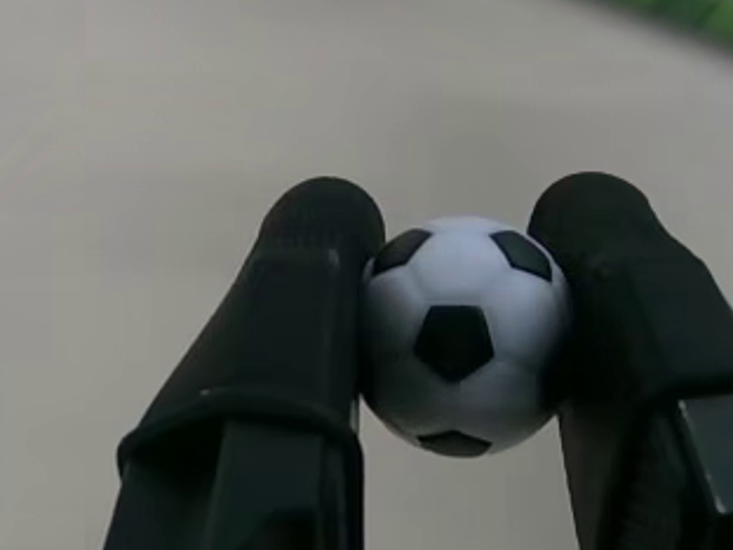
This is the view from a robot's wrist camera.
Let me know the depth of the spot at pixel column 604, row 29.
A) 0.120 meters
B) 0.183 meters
B
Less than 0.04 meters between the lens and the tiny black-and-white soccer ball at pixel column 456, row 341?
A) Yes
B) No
B
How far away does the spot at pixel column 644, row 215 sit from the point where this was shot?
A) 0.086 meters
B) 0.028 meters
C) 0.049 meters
A
